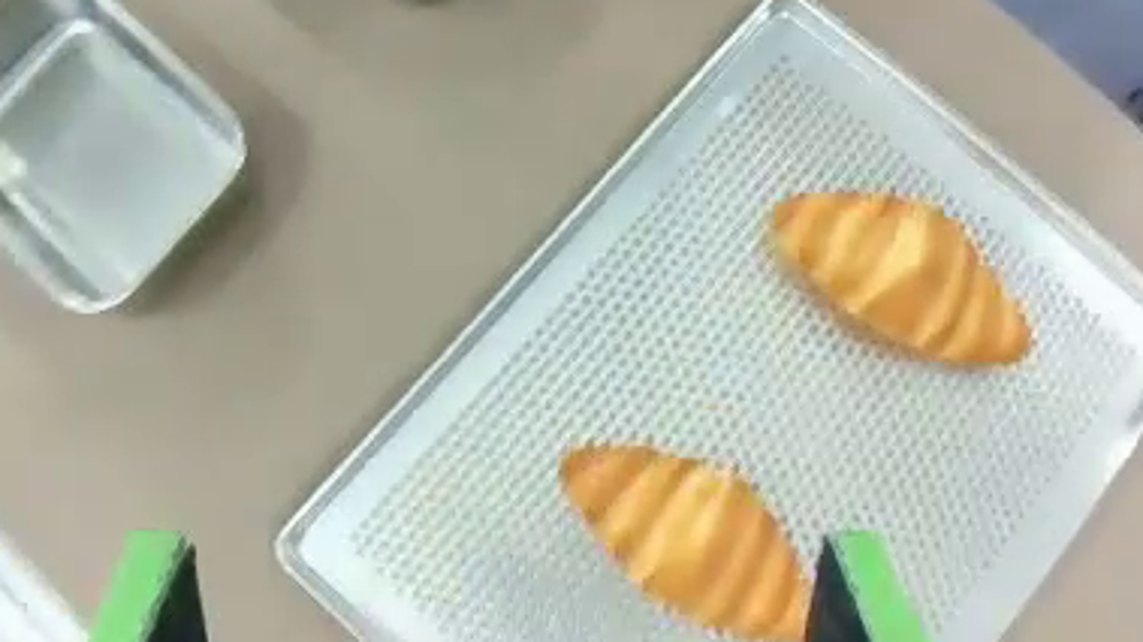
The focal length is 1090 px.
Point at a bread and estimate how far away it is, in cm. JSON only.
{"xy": [888, 260], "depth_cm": 49.9}
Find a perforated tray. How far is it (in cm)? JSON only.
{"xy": [652, 324], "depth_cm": 54.5}
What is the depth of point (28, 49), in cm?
58.5
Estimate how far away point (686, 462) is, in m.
0.498
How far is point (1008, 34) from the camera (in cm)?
57.7
